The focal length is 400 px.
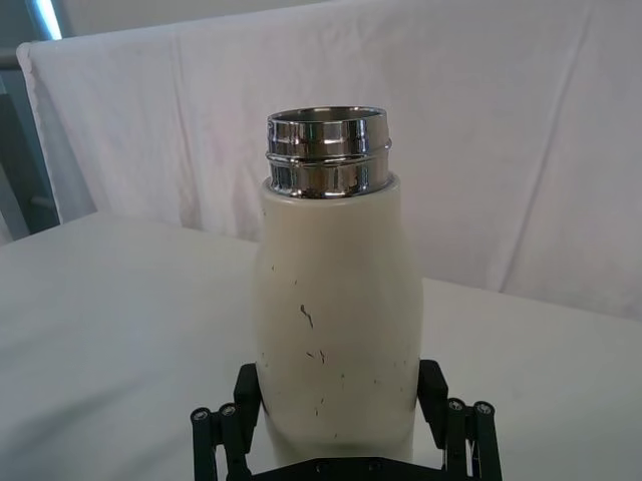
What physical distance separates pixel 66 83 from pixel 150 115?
0.224 metres

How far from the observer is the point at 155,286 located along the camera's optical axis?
489 mm

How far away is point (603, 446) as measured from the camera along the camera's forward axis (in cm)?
26.2

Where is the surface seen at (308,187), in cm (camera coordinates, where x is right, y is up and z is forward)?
(-0.5, 1.7, 11.6)

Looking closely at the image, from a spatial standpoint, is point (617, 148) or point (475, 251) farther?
point (475, 251)

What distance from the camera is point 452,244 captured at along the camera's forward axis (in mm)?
494

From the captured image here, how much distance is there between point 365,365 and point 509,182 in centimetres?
37.2

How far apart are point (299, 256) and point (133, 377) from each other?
0.295 metres

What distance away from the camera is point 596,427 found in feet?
0.904

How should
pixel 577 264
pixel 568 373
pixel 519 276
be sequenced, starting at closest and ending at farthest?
pixel 568 373, pixel 577 264, pixel 519 276

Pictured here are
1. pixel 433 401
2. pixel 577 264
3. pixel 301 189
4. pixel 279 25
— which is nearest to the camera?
pixel 301 189

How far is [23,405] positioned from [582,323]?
1.651ft

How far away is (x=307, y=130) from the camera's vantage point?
0.111m

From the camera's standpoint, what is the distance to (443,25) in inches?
16.16

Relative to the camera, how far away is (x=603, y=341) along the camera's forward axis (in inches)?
14.09

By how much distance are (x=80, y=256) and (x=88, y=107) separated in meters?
0.341

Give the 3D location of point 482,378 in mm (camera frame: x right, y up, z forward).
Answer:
(130, -109, 324)

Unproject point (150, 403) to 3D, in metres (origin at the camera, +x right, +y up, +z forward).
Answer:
(-0.139, -0.126, 0.314)

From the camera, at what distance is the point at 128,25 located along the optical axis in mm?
975

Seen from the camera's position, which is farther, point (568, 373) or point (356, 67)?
point (356, 67)

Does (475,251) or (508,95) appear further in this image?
(475,251)

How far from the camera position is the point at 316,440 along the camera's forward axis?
146mm

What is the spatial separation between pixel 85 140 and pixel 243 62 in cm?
44.7
